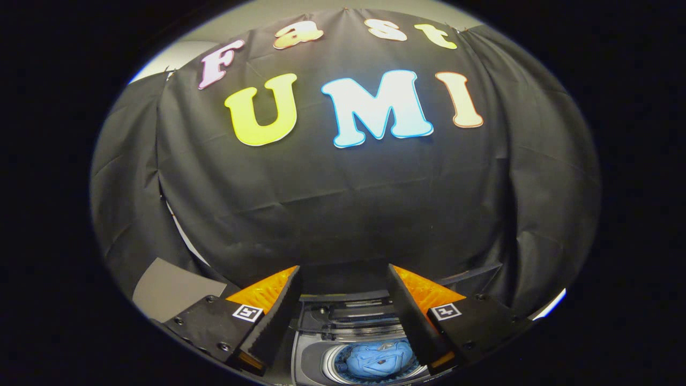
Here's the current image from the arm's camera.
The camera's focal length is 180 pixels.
farther from lens, the spot at pixel column 328, row 245 or the spot at pixel column 394, row 98 - the spot at pixel column 328, row 245
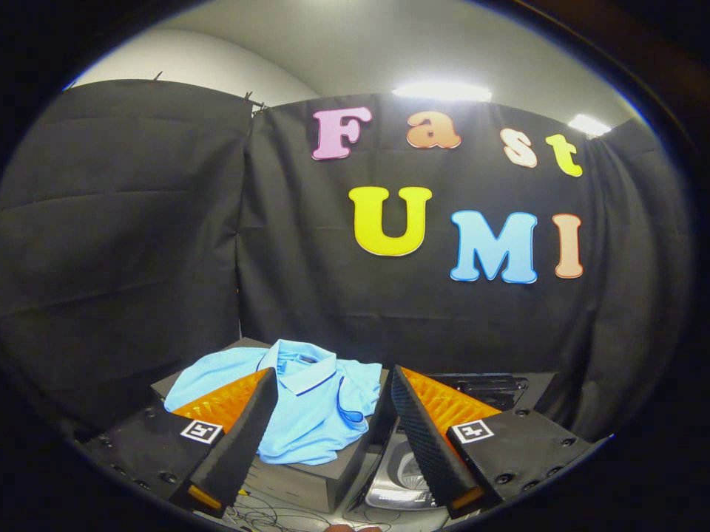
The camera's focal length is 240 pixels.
farther from lens, the washing machine seen at column 489, row 386 or the spot at pixel column 177, row 142 - the spot at pixel column 177, row 142
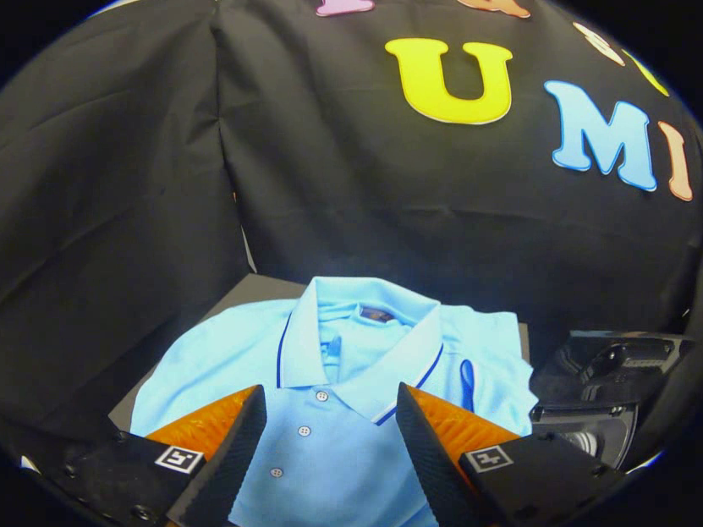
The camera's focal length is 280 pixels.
farther from lens, the black cloth wall seen at column 127, row 220 or the spot at pixel column 305, row 387 - the black cloth wall seen at column 127, row 220
